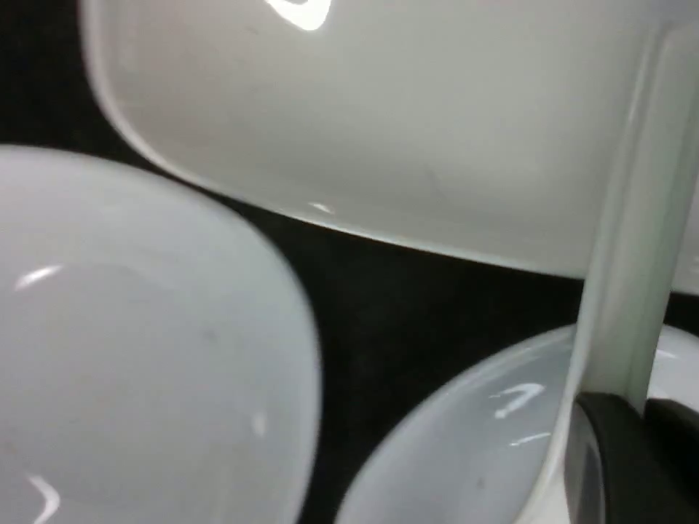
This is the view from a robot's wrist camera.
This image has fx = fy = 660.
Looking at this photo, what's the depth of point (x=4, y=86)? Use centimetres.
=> Somewhere near 19.6 centimetres.
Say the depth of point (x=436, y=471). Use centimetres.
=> That's 18.1 centimetres.
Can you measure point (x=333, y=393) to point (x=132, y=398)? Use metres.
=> Around 0.057 metres, point to point.
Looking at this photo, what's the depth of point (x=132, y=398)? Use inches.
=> Somewhere near 7.6 inches.
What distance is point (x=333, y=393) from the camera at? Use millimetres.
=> Point (x=333, y=393) sits about 192 millimetres away.
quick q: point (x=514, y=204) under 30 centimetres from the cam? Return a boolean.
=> True
